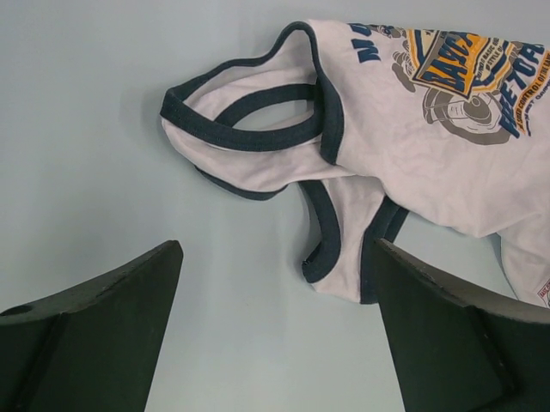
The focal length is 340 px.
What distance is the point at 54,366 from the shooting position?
0.067 m

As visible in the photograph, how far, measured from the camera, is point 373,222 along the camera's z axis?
0.924 feet

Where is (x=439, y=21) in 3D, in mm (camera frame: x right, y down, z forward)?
(185, -214, 381)

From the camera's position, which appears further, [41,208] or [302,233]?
[302,233]

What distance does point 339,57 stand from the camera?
0.982 ft

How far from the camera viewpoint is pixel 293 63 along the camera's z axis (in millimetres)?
295

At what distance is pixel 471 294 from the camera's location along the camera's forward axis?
8.6cm

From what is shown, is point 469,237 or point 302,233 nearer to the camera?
point 302,233

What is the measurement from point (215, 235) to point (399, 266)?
0.505 feet

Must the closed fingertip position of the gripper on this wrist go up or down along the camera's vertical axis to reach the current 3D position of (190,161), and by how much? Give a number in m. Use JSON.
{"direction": "up", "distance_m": 0.052}

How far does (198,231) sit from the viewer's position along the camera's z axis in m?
0.239

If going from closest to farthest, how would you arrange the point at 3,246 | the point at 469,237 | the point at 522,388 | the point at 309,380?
1. the point at 522,388
2. the point at 3,246
3. the point at 309,380
4. the point at 469,237

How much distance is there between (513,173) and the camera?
34.7 cm

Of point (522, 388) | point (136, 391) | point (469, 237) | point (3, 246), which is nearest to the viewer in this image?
point (522, 388)

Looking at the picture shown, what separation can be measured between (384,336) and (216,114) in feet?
0.731

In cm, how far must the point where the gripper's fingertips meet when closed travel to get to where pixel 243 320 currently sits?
11.0

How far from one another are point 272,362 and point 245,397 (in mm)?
29

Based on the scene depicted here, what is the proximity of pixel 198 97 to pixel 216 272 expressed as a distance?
0.432 ft

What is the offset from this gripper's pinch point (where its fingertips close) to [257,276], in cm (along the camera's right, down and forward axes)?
(-1.3, 3.2, 9.8)

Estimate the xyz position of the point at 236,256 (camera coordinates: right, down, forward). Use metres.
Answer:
(-0.030, 0.035, 0.245)

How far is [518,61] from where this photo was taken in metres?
0.375

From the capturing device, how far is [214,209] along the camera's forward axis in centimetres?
24.6

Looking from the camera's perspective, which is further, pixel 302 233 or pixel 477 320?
pixel 302 233

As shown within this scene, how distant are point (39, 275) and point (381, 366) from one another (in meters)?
0.252

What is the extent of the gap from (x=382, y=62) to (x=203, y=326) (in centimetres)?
27.9

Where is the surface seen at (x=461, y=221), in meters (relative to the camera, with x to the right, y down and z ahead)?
(0.177, 0.013, 0.320)

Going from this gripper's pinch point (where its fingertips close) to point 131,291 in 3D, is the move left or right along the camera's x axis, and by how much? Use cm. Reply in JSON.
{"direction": "left", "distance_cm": 4.2}
